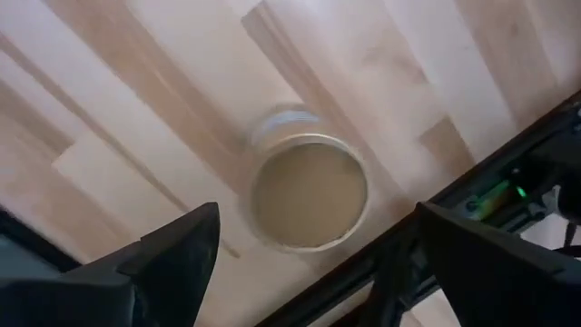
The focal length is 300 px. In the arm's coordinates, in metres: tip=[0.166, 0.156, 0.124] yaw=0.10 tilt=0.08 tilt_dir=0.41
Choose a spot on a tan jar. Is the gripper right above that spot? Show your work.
Tan jar: at (309, 192)
Spot straight below the gripper: (314, 191)
Gap right in the picture ~ -0.003 m
Gap up in the picture ~ -0.001 m
Picture right, in the arm's axes = (cos(yaw), sin(yaw)) = (cos(0.10), sin(0.10)) = (0.995, 0.100)
Picture up, in the arm's axes = (-sin(yaw), cos(yaw)) = (-0.100, 0.995)
Move = gap right * picture right + gap up * picture up = -0.003 * (0.995, 0.100) + (-0.001) * (-0.100, 0.995) = (-0.003, -0.001) m
Target = tip + move = (0.166, 0.156) + (-0.003, -0.001) = (0.163, 0.155) m
Distance to move = sqrt((-0.003)**2 + (-0.001)**2) = 0.003 m
Lined up (within 0.02 m)? 0.003 < 0.02, so yes
